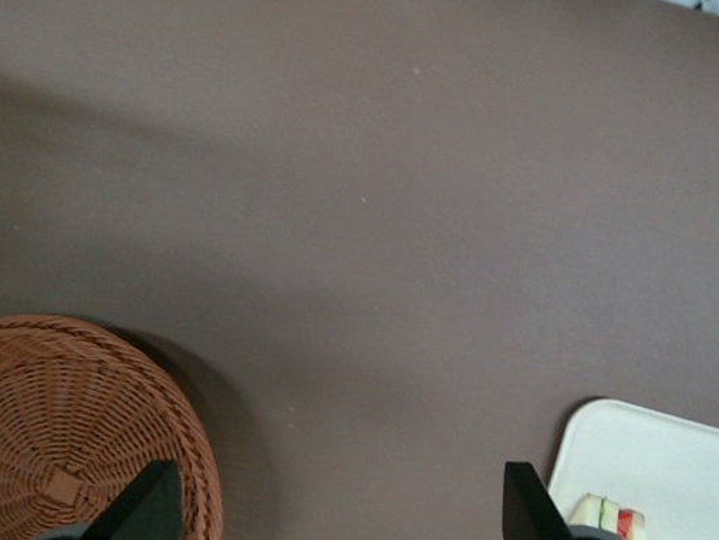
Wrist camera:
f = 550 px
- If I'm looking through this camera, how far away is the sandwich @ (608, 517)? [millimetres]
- 421mm
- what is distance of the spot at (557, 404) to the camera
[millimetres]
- 435mm
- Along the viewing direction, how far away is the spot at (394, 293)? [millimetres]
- 451mm
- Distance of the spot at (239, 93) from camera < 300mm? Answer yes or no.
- no
